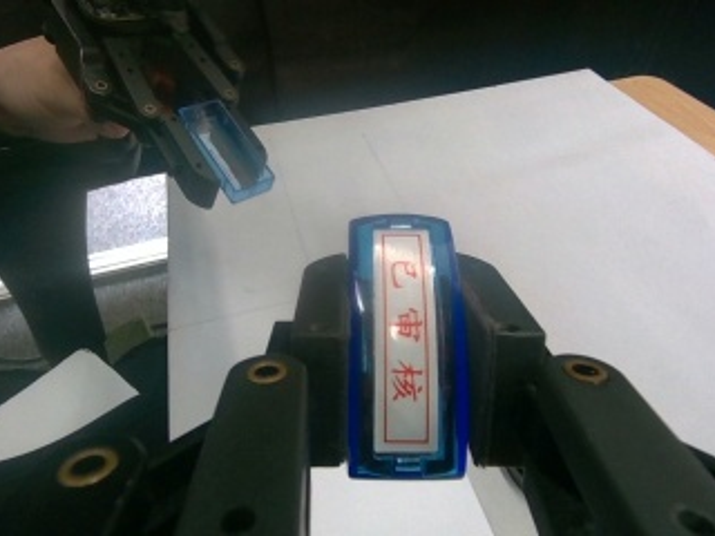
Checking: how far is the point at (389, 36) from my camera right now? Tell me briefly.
Along the camera's viewing axis, the point at (389, 36) is 44.5 in out.
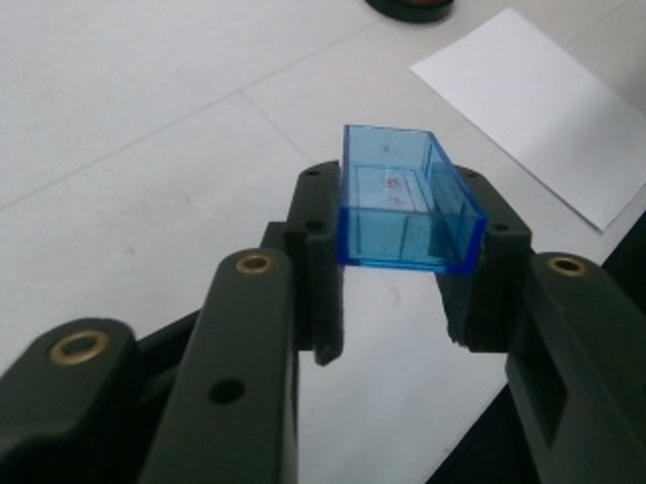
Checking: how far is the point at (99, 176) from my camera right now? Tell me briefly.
Along the camera's viewing axis, the point at (99, 176) is 8.3 in out.
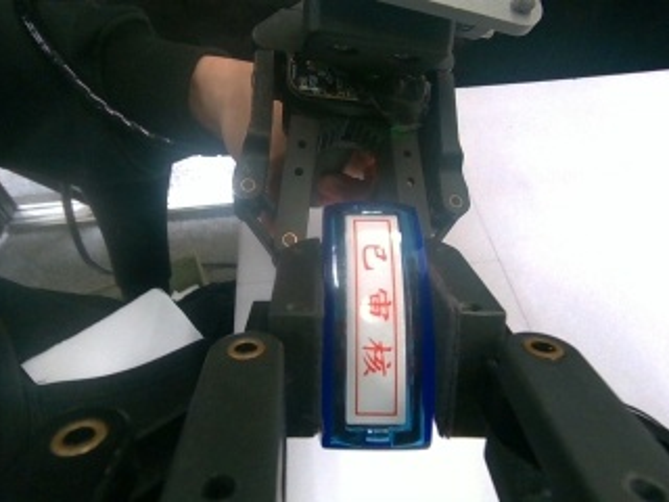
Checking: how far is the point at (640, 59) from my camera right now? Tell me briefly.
Along the camera's viewing axis, the point at (640, 59) is 43.0 in out.
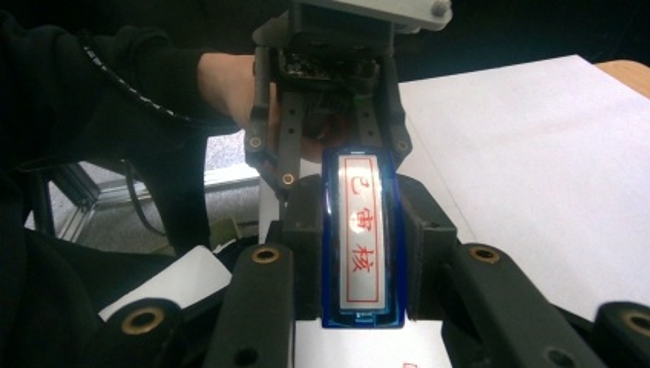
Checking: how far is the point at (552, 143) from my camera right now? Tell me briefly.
Along the camera's viewing axis, the point at (552, 143) is 14.9 in out.
